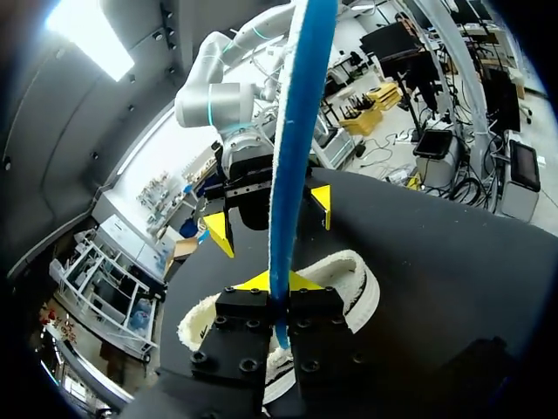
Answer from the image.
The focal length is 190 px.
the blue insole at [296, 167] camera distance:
5 centimeters.
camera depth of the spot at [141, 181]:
367 centimeters.
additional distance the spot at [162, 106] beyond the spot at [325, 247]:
294 centimeters.
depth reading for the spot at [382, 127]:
179 centimeters.
